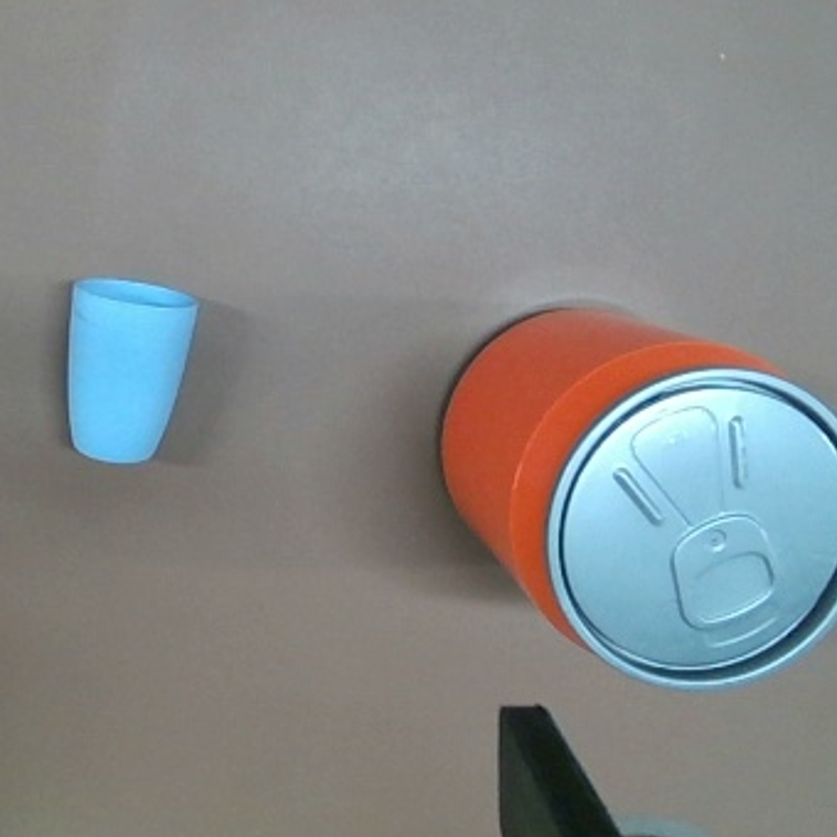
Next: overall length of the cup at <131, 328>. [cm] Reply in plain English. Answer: Around 12.0 cm, longest side.
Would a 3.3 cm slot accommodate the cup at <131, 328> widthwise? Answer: Nope
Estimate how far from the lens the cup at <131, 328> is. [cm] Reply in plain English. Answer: It's about 57.4 cm away.
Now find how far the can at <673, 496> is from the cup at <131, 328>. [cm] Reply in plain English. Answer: Roughly 31.5 cm.
